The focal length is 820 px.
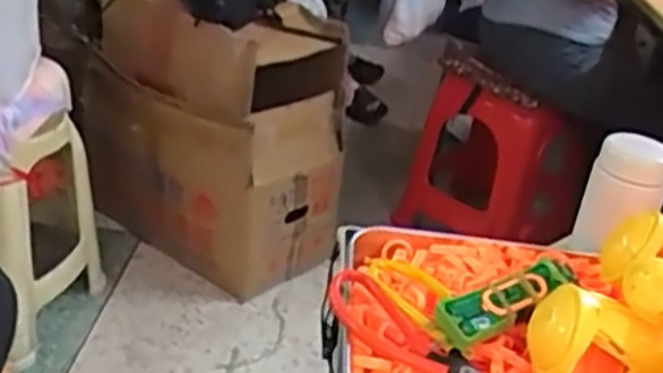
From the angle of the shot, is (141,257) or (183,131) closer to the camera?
(183,131)

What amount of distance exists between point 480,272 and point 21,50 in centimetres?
106.9

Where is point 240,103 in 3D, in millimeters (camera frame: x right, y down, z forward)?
(-182, -166, 1650)

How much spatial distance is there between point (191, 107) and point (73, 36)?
63.3 cm

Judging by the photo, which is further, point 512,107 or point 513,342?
point 512,107

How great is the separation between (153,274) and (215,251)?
0.194m

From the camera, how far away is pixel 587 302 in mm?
498

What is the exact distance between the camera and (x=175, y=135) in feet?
5.660

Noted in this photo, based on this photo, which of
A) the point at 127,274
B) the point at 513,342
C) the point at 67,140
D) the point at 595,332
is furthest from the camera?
the point at 127,274

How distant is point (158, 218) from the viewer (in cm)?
184.2

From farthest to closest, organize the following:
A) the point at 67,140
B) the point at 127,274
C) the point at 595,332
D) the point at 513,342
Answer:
the point at 127,274 > the point at 67,140 > the point at 513,342 > the point at 595,332

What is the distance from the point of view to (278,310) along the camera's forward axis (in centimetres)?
176.1

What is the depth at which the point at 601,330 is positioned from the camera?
48.4cm

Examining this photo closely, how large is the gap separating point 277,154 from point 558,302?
49.13 inches

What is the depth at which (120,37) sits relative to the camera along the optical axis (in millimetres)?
1787

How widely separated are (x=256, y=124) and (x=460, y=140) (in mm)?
1076

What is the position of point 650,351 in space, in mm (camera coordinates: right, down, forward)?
(190, 98, 489)

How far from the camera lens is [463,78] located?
193.9cm

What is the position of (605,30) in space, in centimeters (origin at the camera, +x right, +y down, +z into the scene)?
(64.9, -36.8, 192.2)

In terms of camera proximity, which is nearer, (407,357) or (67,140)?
(407,357)

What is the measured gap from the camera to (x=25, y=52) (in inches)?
56.70

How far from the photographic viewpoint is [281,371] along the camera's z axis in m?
1.636

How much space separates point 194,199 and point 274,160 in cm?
19.7
